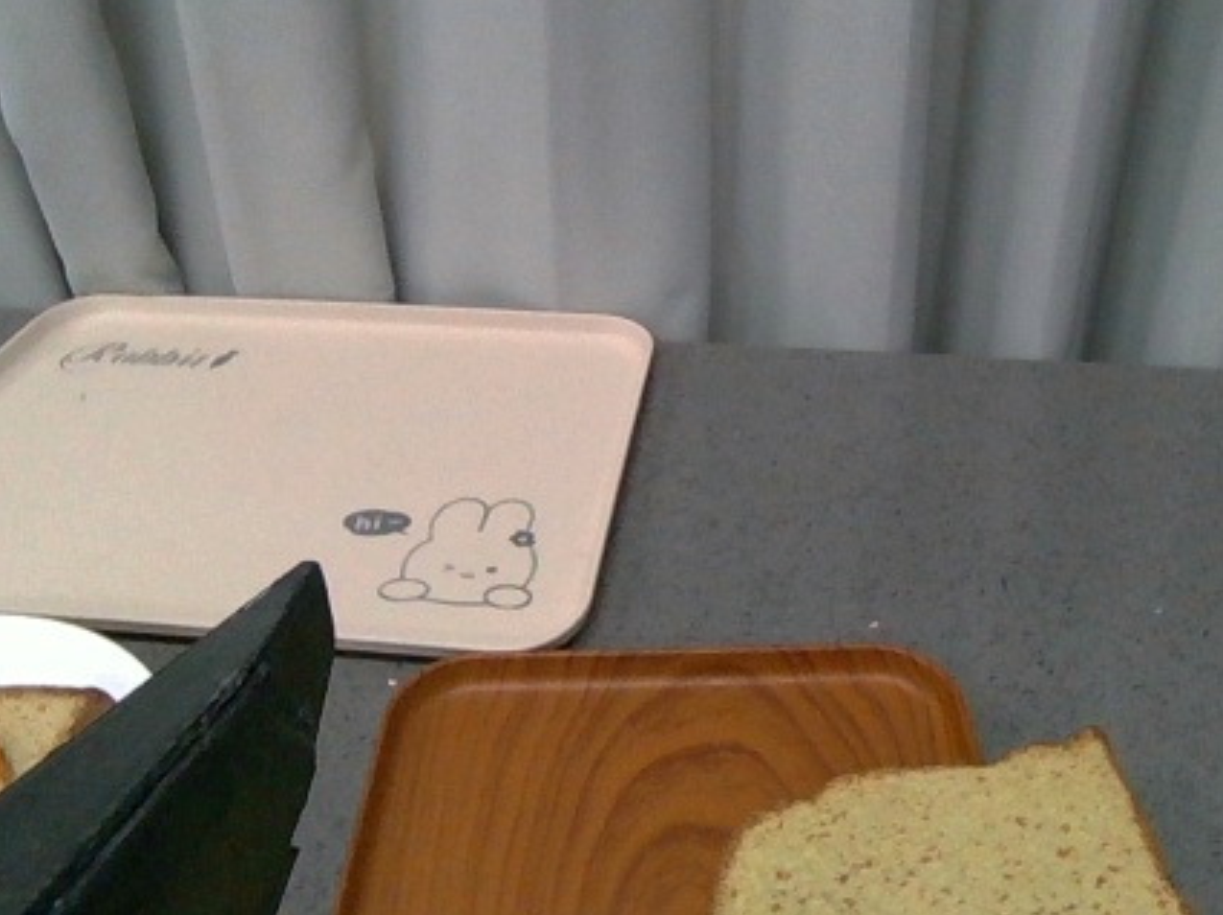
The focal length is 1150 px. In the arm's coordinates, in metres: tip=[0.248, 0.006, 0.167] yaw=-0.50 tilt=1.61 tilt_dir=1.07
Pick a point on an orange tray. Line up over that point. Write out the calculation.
Orange tray: at (585, 809)
Where the gripper would land: below the picture
Offset right in the picture ≈ -0.053 m
Offset up in the picture ≈ 0.208 m
Picture right, in the arm's axes = (cos(yaw), sin(yaw)) = (cos(-0.50), sin(-0.50)) = (0.878, -0.479)
Picture up, in the arm's axes = (-sin(yaw), cos(yaw)) = (0.479, 0.878)
Move = offset right × picture right + offset up × picture up = -0.053 × (0.878, -0.479) + 0.208 × (0.479, 0.878) = (0.053, 0.208) m
Goal = tip + move = (0.248, 0.006) + (0.053, 0.208) = (0.301, 0.214) m
Length of the move = √(0.053² + 0.208²) = 0.215 m
Lined up to begin with (within 0.02 m)? 0.215 ≥ 0.02, so no
